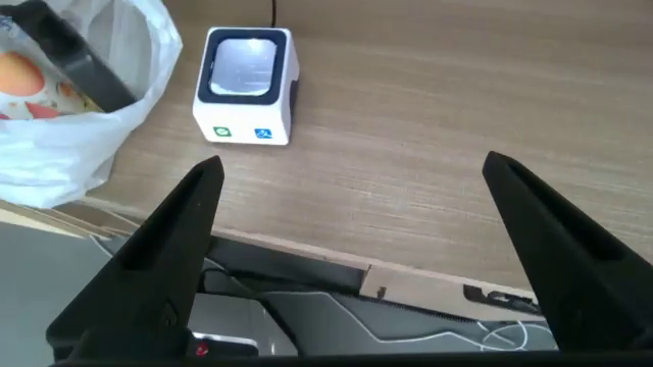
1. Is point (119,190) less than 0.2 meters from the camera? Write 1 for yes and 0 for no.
0
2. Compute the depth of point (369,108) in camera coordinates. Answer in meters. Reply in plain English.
Roughly 0.390 meters.
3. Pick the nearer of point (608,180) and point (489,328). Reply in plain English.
Pretty sure it's point (608,180).
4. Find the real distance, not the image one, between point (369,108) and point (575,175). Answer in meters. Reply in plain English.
Just about 0.236 meters.
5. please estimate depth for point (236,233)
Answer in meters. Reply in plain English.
It's about 0.349 meters away.
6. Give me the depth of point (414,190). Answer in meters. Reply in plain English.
0.352 meters or so.
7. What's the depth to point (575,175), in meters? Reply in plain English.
0.360 meters or so.
